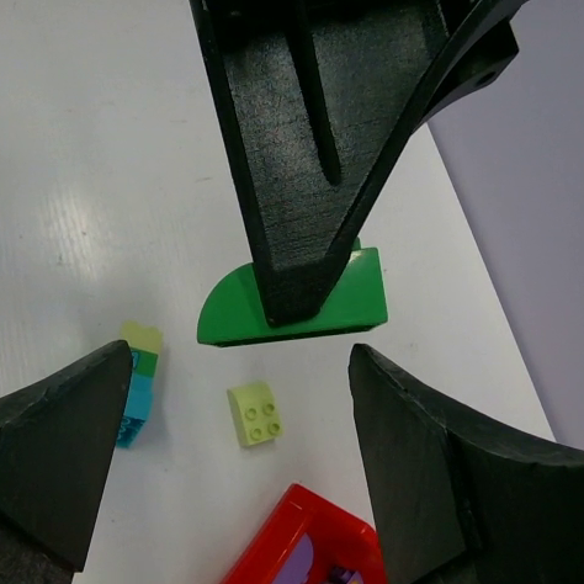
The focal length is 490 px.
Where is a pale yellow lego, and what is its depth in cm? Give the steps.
Position in the image: (256, 413)
Edge pixels: (247, 383), (262, 443)
Size in pixels = √((262 − 247)² + (443 − 383)²) = 62 px
Physical size ≈ 4.9 cm
Depth = focal length × physical size / size in pixels = 490 × 4.9 / 62 = 38.7 cm
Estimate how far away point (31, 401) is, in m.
0.10
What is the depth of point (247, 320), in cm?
11.9
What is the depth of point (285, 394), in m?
0.42
